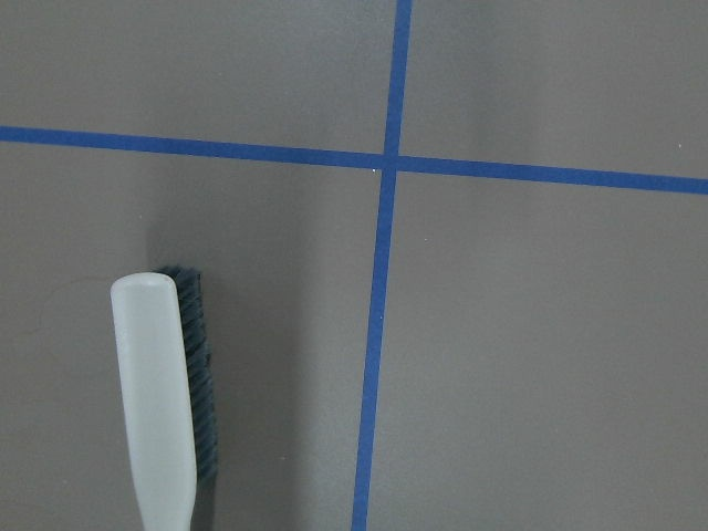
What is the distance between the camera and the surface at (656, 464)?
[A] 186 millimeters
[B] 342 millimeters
[B]
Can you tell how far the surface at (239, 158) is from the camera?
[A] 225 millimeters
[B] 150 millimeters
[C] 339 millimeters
[C]
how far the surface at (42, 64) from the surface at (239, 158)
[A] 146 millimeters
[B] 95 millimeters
[A]
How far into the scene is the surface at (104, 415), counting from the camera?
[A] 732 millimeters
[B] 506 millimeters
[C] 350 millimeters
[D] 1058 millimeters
[C]
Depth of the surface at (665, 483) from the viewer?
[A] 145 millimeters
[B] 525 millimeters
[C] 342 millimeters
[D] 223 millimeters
[C]
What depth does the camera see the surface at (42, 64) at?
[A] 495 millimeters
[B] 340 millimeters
[B]
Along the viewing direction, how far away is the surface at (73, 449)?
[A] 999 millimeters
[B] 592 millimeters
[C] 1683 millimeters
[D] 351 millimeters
[D]
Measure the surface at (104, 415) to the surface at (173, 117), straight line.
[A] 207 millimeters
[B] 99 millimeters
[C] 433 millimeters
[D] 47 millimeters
[A]
